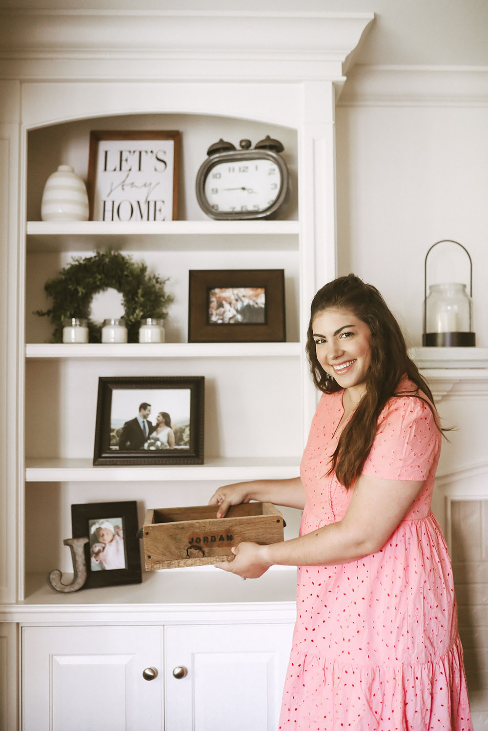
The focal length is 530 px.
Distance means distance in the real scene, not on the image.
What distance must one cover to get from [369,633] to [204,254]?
138 cm

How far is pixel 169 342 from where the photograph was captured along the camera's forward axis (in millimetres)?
1965

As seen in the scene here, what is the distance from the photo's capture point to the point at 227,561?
1358 mm

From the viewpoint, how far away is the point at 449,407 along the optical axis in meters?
1.91

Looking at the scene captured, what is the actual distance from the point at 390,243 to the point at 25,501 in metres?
1.63

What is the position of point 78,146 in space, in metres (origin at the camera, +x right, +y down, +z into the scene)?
(-0.63, -0.83, 2.02)

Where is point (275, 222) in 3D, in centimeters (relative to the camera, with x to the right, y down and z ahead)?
(11, -48, 176)

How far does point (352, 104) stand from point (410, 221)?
19.7 inches

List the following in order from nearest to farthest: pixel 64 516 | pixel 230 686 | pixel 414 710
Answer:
pixel 414 710
pixel 230 686
pixel 64 516

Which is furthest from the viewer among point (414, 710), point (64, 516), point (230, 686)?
point (64, 516)

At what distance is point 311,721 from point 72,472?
3.24 ft

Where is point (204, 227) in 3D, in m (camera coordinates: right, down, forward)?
(-0.13, -0.46, 1.75)

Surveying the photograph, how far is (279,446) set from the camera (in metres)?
2.03

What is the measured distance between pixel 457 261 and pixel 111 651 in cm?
184

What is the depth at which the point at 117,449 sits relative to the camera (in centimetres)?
185

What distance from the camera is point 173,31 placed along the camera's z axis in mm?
1680

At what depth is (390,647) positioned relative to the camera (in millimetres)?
1193

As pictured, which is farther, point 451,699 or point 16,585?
point 16,585

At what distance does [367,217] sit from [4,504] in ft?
5.35

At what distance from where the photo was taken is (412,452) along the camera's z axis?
1153 millimetres

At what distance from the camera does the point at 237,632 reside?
1675mm

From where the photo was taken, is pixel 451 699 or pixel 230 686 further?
pixel 230 686

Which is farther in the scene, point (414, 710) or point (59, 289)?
point (59, 289)
